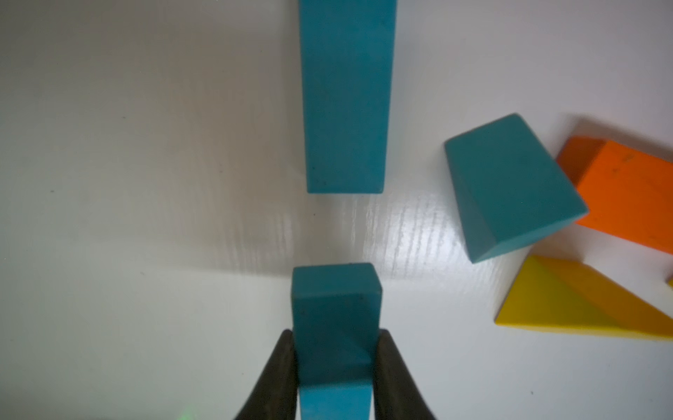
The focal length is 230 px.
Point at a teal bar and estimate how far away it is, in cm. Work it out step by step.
Position in the image: (347, 29)
Opposite edges: (303, 96), (389, 96)
Size in pixels = 389 - 303 = 86 px
Physical size ≈ 2.8 cm
Depth = focal length × physical size / size in pixels = 230 × 2.8 / 86 = 7.5 cm
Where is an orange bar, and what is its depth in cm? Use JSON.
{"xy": [611, 188], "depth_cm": 8.5}
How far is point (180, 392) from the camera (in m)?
0.152
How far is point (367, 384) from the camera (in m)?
0.084
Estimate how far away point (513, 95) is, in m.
0.087
